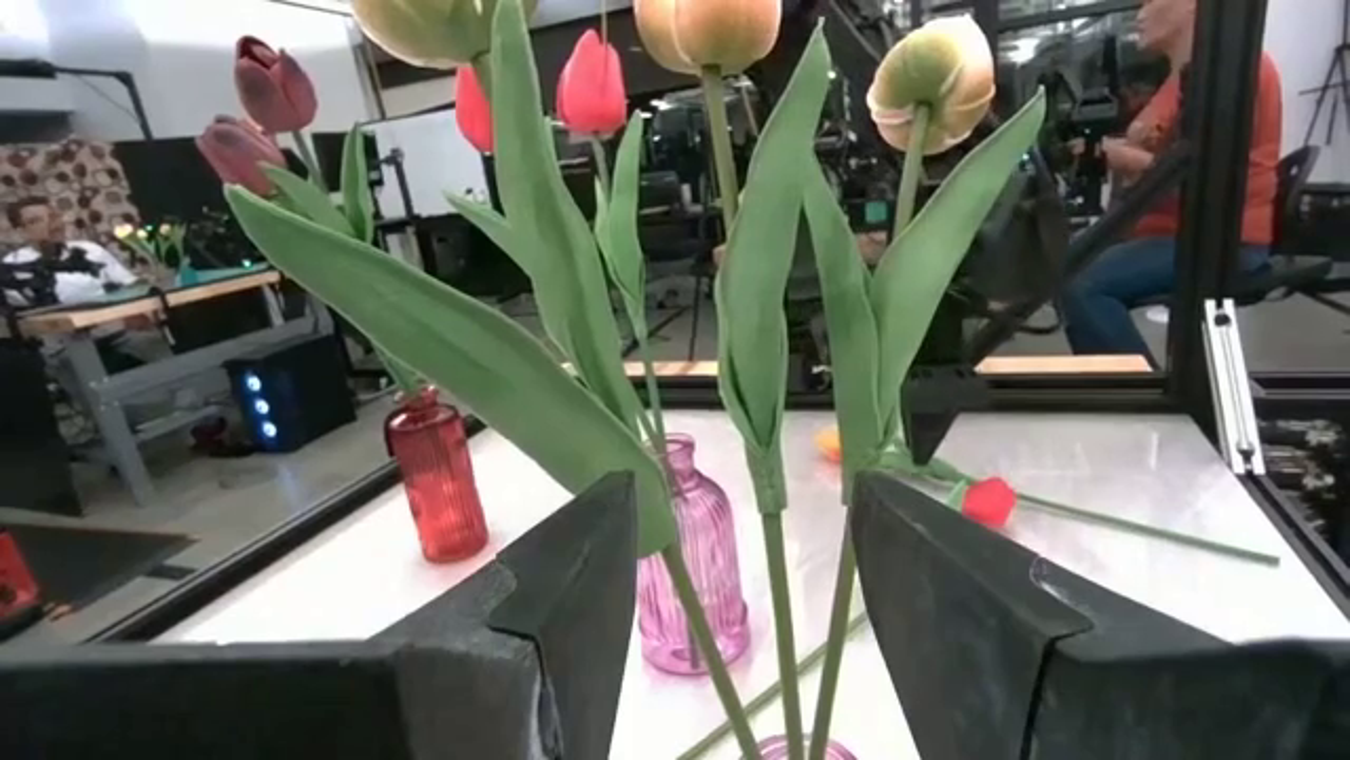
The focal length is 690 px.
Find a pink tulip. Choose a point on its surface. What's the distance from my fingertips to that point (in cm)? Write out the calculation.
Where the fingertips would meet: pixel (745, 506), depth ≈ 11.0 cm
Pink tulip: pixel (593, 102), depth ≈ 36.4 cm
Forward = object depth - fingertip depth = 36.4 - 11.0 = 25.4 cm
Right of the fingertips ≈ -5.7 cm
Down from the fingertips ≈ -17.1 cm
Straight-line distance = √(forward² + right² + down²) = √(25.4² + (-5.7)² + (-17.1)²) = 31.1 cm
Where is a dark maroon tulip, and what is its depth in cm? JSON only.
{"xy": [275, 85], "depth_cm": 34.6}
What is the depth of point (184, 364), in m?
3.02
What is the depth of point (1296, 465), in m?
0.59
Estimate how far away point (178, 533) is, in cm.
258.5
